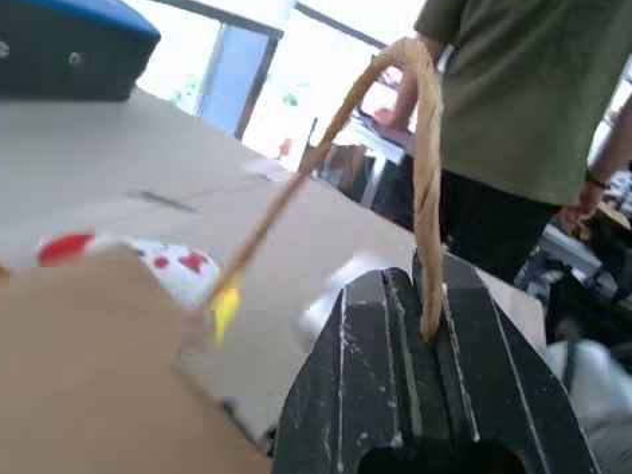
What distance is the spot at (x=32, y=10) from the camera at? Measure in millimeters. approx. 499 mm
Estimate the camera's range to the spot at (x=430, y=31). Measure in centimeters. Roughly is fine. approx. 110 cm
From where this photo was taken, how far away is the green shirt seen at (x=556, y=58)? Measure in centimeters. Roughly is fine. approx. 97 cm
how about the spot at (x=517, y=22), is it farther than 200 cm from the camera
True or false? false
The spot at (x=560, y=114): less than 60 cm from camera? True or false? false
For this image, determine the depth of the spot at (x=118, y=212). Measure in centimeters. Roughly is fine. approx. 45 cm
